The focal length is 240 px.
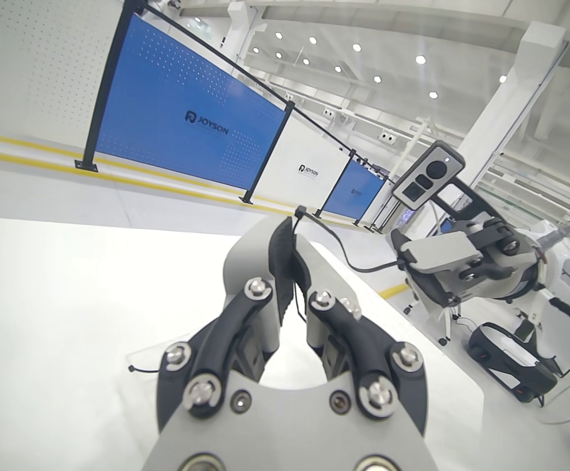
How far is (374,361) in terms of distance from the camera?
0.07 m

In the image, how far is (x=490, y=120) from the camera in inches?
120.15

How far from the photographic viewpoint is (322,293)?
0.08 metres

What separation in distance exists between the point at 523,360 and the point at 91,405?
3178mm

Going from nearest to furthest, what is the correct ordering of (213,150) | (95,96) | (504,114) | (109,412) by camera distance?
(109,412) → (95,96) → (213,150) → (504,114)

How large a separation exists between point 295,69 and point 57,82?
5.46 metres

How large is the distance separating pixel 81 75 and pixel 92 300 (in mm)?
1756

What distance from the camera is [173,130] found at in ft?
5.99

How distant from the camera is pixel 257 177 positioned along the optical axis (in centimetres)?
254.4

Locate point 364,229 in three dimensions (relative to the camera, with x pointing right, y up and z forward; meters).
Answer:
(1.503, 0.118, 4.444)

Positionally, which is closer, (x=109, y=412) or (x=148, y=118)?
(x=109, y=412)

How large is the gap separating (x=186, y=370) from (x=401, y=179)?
24.7cm

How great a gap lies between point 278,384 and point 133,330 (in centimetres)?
18.0

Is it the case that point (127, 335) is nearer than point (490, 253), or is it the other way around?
point (490, 253)

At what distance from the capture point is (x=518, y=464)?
1.22 m

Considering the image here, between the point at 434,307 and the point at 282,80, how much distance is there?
6.59m

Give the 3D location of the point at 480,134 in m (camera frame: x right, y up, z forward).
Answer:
(2.741, 1.414, 3.124)

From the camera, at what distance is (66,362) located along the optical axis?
203mm

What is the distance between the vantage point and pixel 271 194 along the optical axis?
285.3cm

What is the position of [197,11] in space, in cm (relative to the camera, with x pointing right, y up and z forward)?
(-195.8, 497.3, 502.3)

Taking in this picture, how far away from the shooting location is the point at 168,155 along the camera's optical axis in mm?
1921

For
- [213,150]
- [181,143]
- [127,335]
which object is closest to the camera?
[127,335]

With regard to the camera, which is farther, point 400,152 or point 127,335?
point 400,152
